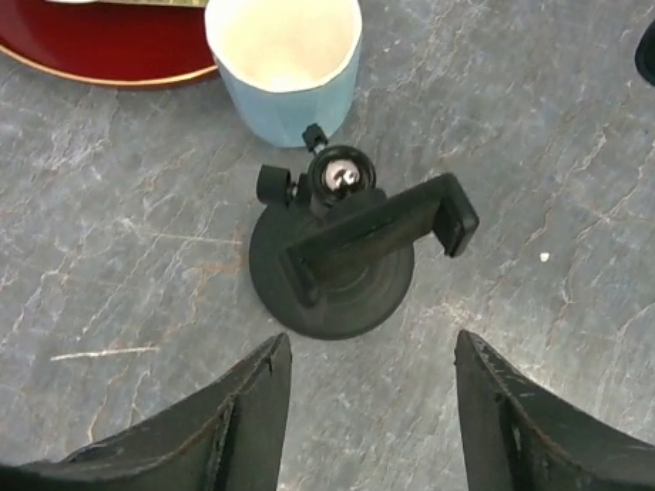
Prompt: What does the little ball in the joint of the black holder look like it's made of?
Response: It looks like shiny, polished metal.

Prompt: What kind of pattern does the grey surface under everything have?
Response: It has a marble-like pattern with pale, irregular veins.

Prompt: Farther one, the stand at pixel (x=331, y=273) or the spot at pixel (x=578, y=342)?
Response: The spot at pixel (x=578, y=342), it's more distant.

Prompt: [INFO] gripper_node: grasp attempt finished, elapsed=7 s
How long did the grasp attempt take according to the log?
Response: 7 s

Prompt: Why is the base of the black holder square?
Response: It isn't square; it's round.

